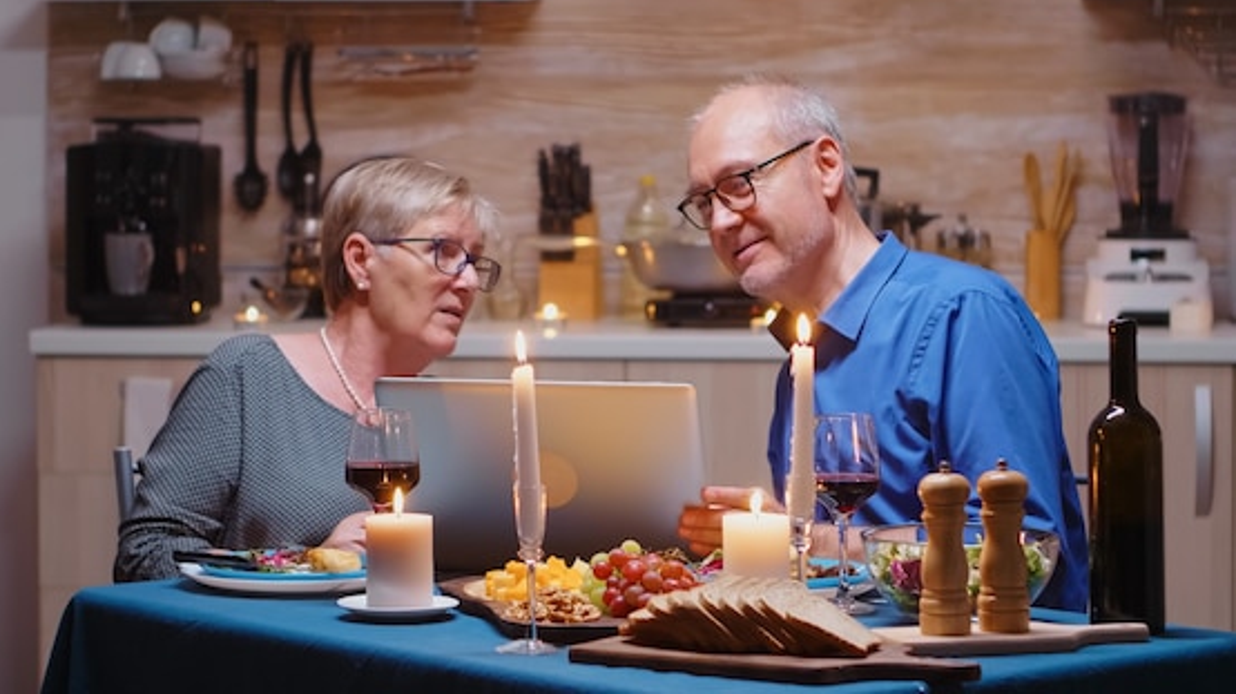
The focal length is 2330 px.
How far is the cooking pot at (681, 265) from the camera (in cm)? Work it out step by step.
Edges: (622, 242), (740, 289)
Physical size: about 25.4 cm
Size in pixels = sqrt((740 - 622)^2 + (289 - 242)^2) = 127 px
Depth = focal length * physical size / size in pixels = 2330 * 25.4 / 127 = 466.0 cm
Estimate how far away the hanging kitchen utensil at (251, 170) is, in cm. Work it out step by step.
Edges: (250, 41), (250, 214)
Physical size: about 37.6 cm
Size in pixels = 214 - 41 = 173 px
Depth = focal length * physical size / size in pixels = 2330 * 37.6 / 173 = 506.4 cm
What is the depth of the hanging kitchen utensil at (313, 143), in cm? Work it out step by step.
Edges: (310, 42), (312, 209)
Physical size: about 36.4 cm
Size in pixels = sqrt((312 - 310)^2 + (209 - 42)^2) = 167 px
Depth = focal length * physical size / size in pixels = 2330 * 36.4 / 167 = 507.9 cm
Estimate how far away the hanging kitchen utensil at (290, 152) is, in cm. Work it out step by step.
Edges: (296, 43), (287, 201)
Physical size: about 34.4 cm
Size in pixels = sqrt((296 - 287)^2 + (201 - 43)^2) = 158 px
Depth = focal length * physical size / size in pixels = 2330 * 34.4 / 158 = 507.3 cm
